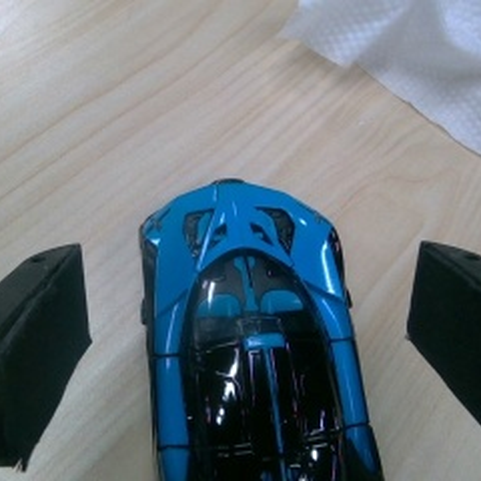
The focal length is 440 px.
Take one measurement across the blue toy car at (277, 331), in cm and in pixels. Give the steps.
Actual size ≈ 6.4 cm
Edges: (147, 344), (351, 324)
Size in the image = √((351 - 147)² + (344 - 324)²) = 205 px
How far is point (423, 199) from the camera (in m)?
0.184
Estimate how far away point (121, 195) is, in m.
0.171
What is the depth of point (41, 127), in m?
0.179
